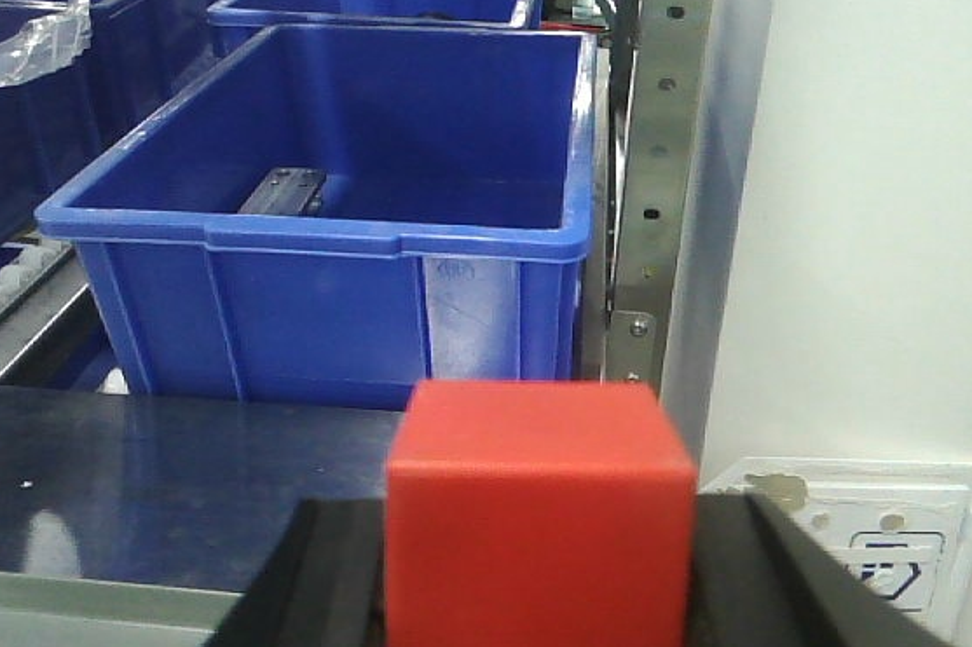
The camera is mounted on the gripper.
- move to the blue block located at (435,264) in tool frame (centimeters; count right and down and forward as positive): [-5.2, 9.2, 42.4]
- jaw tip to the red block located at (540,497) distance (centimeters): 3.6
